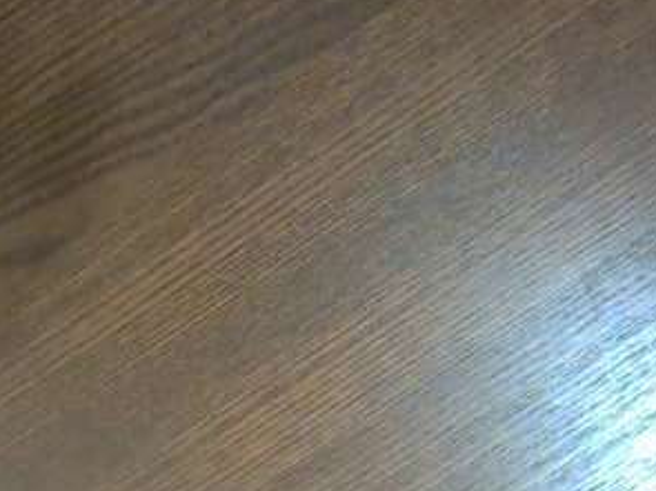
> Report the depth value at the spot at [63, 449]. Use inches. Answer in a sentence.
The z-distance from the camera to the spot at [63, 449] is 8.5 inches.
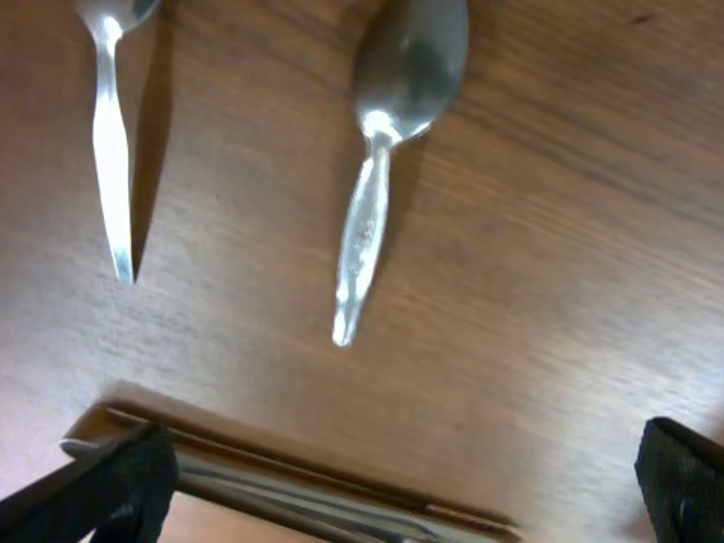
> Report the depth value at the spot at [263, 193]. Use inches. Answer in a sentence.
The z-distance from the camera to the spot at [263, 193] is 6.7 inches.
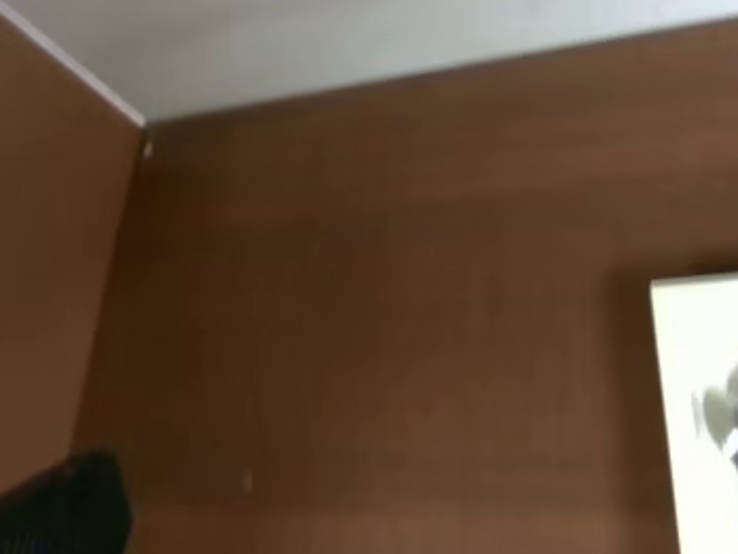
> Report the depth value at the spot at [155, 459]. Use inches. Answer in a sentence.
The z-distance from the camera to the spot at [155, 459] is 26.6 inches.
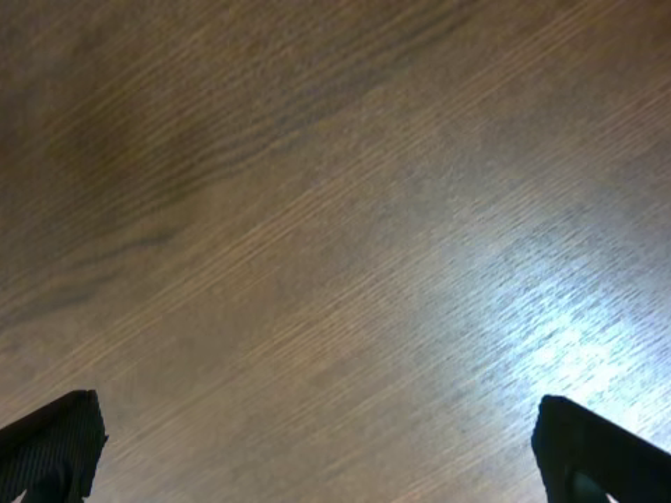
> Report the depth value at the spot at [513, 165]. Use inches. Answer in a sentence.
The z-distance from the camera to the spot at [513, 165] is 8.7 inches.
